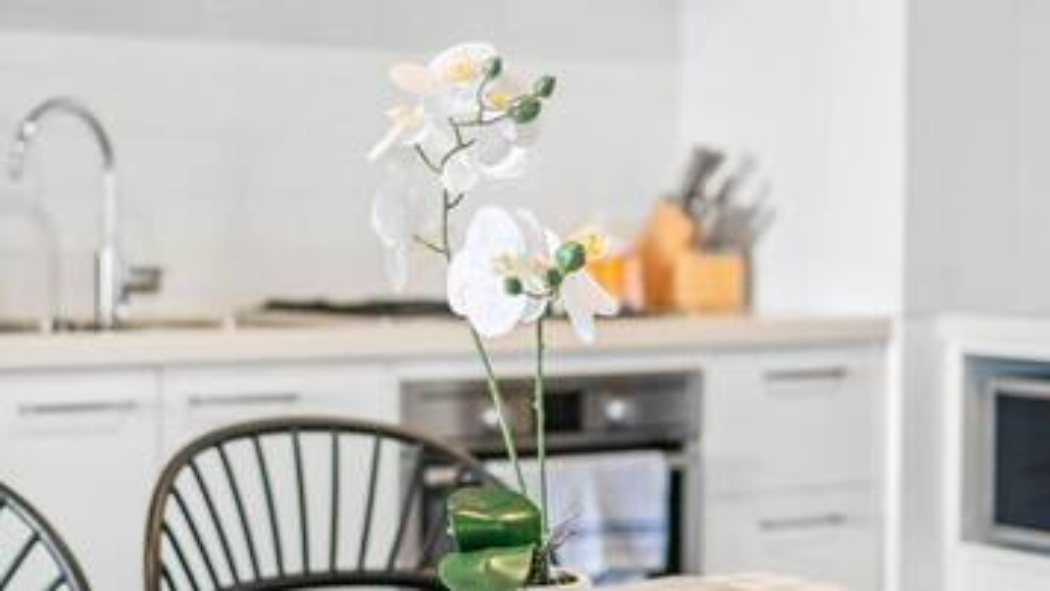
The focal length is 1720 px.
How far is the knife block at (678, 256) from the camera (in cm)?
380.3
